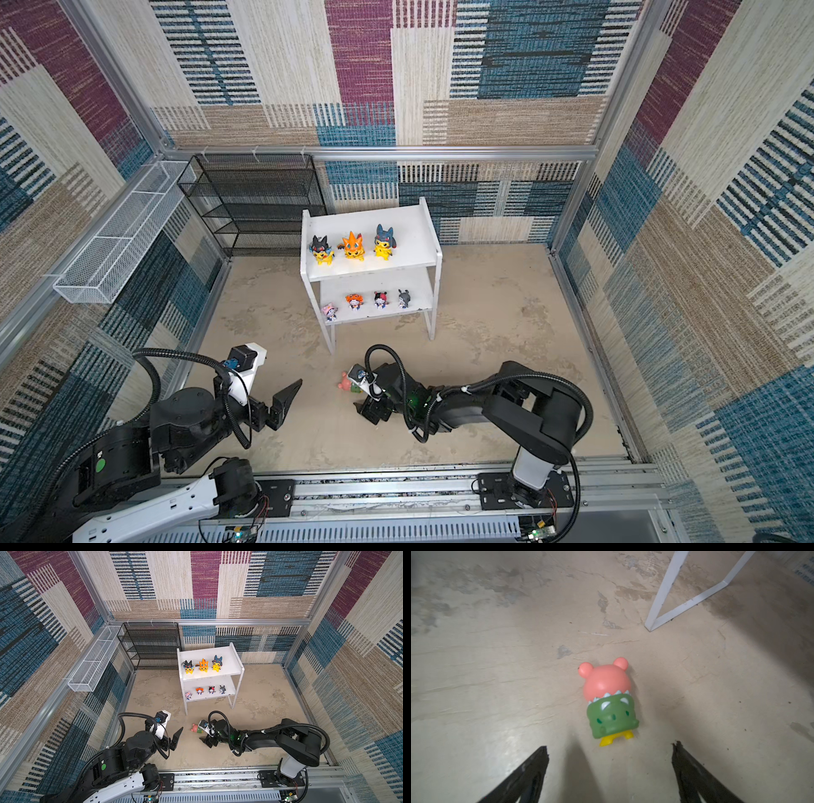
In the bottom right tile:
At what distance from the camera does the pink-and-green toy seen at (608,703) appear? 104 mm
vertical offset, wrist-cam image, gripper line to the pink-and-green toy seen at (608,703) Up by 23 mm
